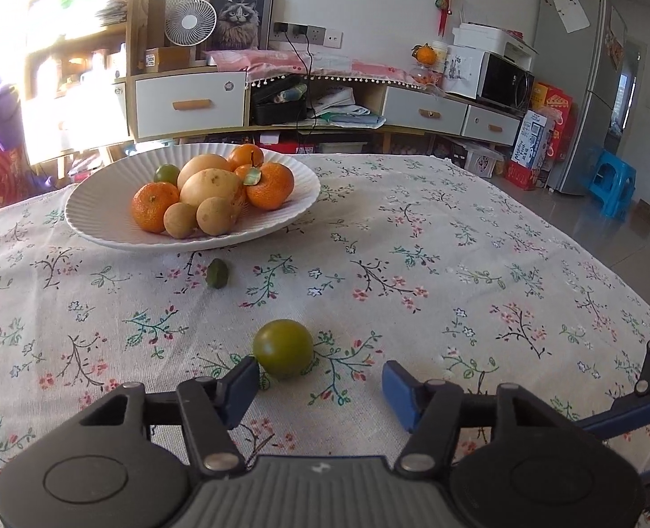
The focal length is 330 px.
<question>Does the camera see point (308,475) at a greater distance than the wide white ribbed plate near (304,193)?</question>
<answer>No.</answer>
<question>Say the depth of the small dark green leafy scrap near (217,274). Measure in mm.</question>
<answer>The small dark green leafy scrap near (217,274) sits about 218 millimeters away.</answer>
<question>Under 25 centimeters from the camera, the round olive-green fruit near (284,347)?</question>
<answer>Yes.</answer>
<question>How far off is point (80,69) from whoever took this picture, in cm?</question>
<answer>That's 75.7 centimeters.</answer>
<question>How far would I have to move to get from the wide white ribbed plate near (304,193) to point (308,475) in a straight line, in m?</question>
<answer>Around 0.231 meters.</answer>
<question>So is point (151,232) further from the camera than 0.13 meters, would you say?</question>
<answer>Yes.</answer>
